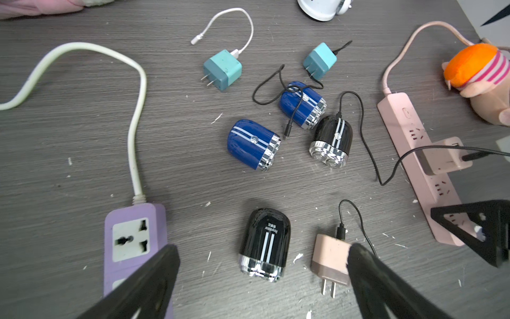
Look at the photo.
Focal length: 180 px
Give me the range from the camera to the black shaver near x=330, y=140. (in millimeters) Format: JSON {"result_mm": 255}
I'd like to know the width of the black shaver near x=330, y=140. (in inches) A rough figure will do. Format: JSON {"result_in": 2}
